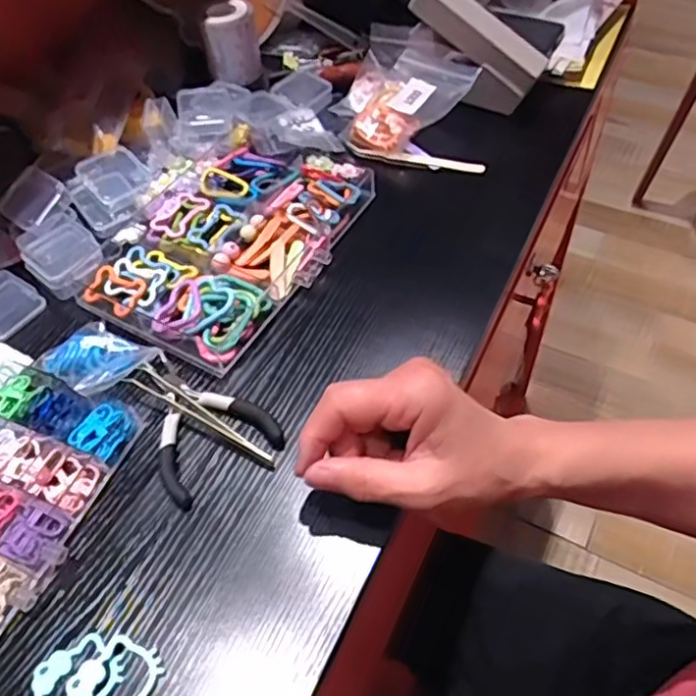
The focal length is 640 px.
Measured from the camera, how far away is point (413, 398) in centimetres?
32.6

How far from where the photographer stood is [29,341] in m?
0.46

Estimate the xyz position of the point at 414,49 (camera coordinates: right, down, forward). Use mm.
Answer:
(60, -269, 580)

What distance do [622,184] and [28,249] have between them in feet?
4.62

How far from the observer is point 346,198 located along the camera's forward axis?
0.52m

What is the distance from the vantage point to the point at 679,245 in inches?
55.62

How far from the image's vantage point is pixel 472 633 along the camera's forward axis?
58.5 centimetres

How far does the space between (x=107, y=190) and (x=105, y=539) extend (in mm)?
291

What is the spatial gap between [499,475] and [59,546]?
241 millimetres

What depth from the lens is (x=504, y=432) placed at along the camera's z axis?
357 millimetres

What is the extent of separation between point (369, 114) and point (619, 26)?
0.945 ft

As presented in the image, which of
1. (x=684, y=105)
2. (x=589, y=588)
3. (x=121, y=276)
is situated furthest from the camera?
(x=684, y=105)

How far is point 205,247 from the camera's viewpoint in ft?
1.60

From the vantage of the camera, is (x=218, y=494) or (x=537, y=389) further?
(x=537, y=389)

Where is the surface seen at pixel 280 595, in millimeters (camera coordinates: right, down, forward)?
(-36, 132, 342)

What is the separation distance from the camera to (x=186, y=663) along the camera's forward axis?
0.32m

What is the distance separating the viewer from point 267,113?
0.59 meters

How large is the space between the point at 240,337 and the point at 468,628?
356 mm

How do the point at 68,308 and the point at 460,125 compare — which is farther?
the point at 460,125

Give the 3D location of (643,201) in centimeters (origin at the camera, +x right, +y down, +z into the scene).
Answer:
(66.9, -33.1, 147.1)

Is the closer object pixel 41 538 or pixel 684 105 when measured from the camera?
pixel 41 538

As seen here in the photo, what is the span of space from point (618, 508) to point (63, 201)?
1.487 ft

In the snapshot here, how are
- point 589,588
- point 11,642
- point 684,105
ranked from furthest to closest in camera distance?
point 684,105 → point 589,588 → point 11,642
